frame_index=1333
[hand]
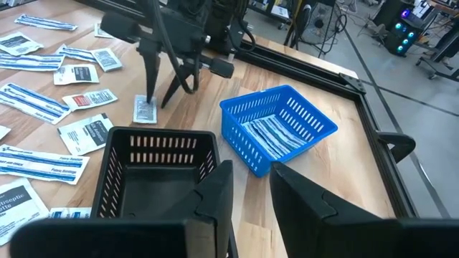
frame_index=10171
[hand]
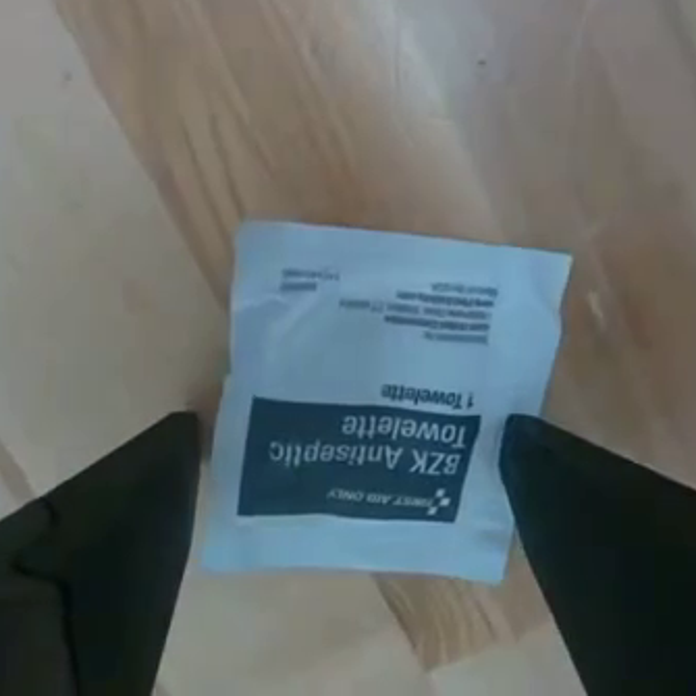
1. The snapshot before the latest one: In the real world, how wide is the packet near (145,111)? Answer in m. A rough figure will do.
0.03 meters
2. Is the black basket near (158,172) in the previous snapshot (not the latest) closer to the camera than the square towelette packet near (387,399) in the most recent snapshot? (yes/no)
no
